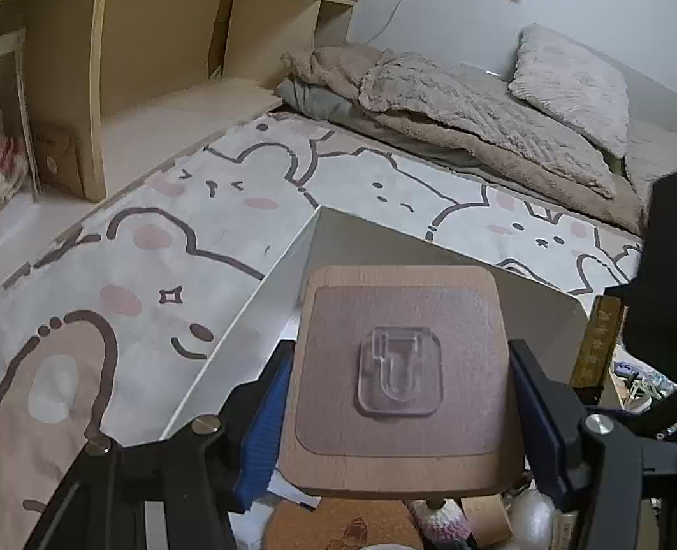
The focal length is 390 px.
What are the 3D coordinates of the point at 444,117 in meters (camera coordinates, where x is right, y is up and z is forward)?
(0.223, 0.342, 0.780)

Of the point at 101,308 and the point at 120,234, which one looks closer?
the point at 101,308

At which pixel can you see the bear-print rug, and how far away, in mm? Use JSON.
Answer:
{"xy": [103, 295], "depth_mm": 324}

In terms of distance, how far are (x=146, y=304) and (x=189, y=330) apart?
5.1 centimetres

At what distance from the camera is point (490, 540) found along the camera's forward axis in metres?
0.194

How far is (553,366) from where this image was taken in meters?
0.330

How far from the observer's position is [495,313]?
0.114m

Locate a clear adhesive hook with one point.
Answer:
[400, 383]

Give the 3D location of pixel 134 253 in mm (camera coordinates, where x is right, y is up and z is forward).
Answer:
(-218, 19, 375)

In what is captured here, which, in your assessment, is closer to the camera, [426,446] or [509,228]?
[426,446]

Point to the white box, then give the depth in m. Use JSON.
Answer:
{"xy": [248, 320], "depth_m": 0.228}

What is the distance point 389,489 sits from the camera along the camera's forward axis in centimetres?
8.7

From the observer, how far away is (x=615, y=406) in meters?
0.217

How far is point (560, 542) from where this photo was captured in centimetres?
19.2

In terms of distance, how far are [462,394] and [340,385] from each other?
33 millimetres

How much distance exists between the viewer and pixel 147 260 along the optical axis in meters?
0.378

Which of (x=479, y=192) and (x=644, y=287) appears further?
(x=479, y=192)

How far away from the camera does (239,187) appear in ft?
1.794

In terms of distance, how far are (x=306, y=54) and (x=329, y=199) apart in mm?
479

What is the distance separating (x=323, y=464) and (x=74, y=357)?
0.922 ft
